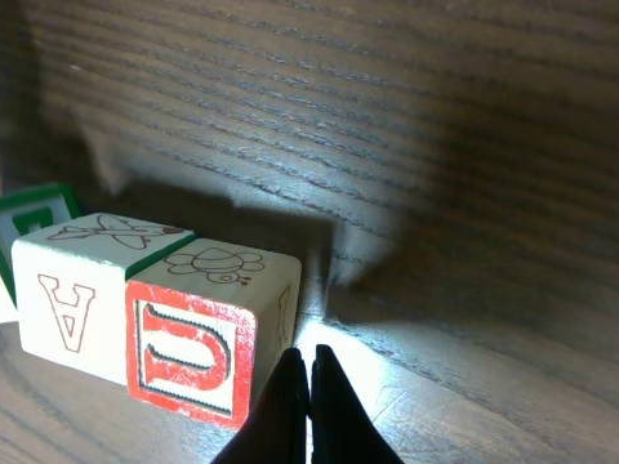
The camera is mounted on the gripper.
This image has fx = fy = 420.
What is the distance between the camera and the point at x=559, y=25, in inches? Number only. 3.1
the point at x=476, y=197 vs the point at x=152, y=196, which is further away point at x=152, y=196
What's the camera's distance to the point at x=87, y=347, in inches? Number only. 3.6
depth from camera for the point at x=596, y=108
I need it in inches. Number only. 3.2
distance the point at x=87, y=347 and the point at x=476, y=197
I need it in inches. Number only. 3.6
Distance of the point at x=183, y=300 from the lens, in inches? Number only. 3.2
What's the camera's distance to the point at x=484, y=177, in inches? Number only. 3.5
